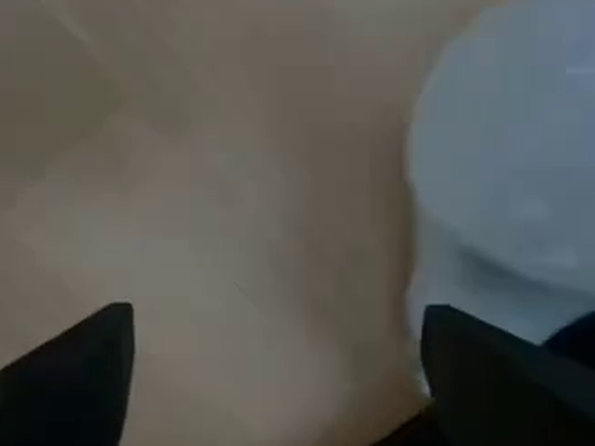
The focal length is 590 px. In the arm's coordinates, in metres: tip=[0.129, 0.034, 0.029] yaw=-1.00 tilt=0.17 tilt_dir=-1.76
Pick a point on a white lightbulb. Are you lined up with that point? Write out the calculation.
White lightbulb: at (590, 145)
Going straight down, the gripper lands at: (247, 226)
Error right in the picture ≈ 0.074 m
Error up in the picture ≈ 0.021 m
Picture right, in the arm's axes = (cos(yaw), sin(yaw)) = (cos(-1.00), sin(-1.00)) = (0.540, -0.841)
Picture up, in the arm's axes = (-sin(yaw), cos(yaw)) = (0.841, 0.540)
Move = error right × picture right + error up × picture up = 0.074 × (0.540, -0.841) + 0.021 × (0.841, 0.540) = (0.058, -0.051) m
Goal = tip + move = (0.129, 0.034) + (0.058, -0.051) = (0.187, -0.017) m
Distance to move = √(0.058² + (-0.051)²) = 0.077 m
Lined up (within 0.02 m)? 0.077 ≥ 0.02, so no
